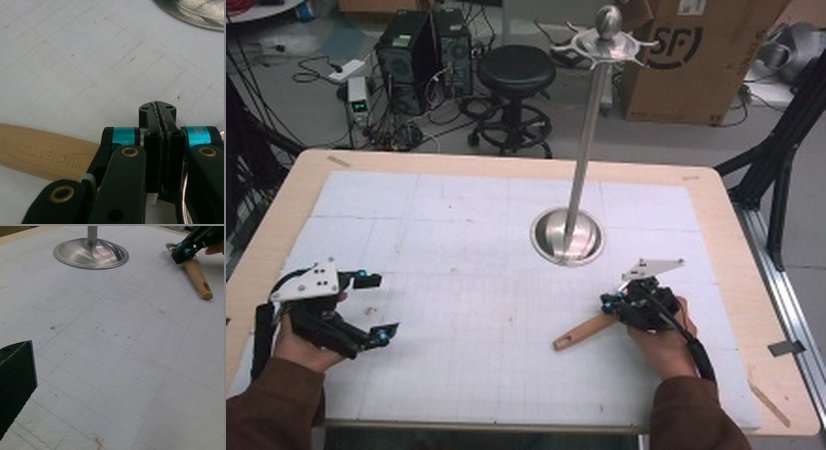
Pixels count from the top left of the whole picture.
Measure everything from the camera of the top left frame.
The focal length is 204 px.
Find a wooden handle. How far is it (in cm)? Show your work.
Position in the image: (24, 149)
Endpoints: (16, 169), (26, 128)
Size in the image = sqrt((26 - 16)^2 + (169 - 128)^2) = 42 px
Actual size: about 2.2 cm
Distance from the camera = focal length * actual size / size in the image = 204 * 2.2 / 42 = 10.7 cm
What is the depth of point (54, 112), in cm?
12.7
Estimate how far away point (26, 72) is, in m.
0.143
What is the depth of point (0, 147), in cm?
10.7
